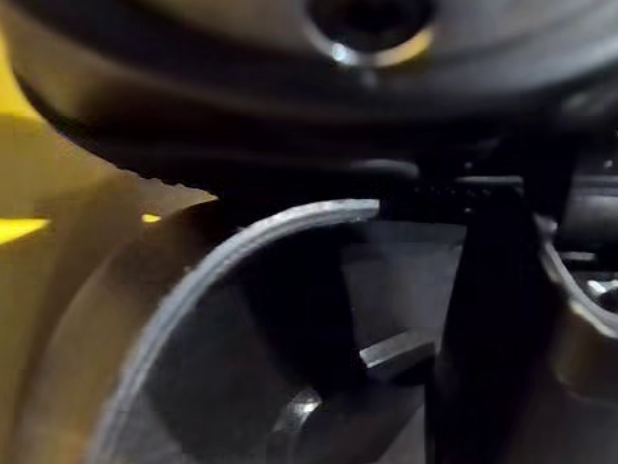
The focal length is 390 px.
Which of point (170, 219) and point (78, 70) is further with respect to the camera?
point (170, 219)

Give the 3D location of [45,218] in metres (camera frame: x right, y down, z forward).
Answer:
(-0.050, -0.002, 0.084)

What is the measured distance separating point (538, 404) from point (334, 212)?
0.04m

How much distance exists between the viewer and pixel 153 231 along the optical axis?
74mm

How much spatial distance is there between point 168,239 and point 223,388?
2.8 centimetres

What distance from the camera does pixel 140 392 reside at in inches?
2.25

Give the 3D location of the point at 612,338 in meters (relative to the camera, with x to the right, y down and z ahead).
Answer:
(0.032, 0.011, 0.037)

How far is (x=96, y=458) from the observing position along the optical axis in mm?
52

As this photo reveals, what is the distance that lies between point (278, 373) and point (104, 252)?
4.0 centimetres

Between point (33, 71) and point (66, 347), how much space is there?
4.2 centimetres

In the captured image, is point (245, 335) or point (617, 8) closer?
point (617, 8)

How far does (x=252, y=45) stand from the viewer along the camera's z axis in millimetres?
44

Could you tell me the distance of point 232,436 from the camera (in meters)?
0.07

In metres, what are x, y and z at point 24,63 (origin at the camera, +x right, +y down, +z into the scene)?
(-0.032, -0.019, 0.052)

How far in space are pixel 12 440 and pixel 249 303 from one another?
0.08 metres

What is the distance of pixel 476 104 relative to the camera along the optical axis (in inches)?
1.70

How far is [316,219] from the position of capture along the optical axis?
0.06m

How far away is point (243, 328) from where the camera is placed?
0.07 metres

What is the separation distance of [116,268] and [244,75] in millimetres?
43

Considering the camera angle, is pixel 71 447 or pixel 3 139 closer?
pixel 71 447

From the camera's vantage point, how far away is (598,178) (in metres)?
0.04
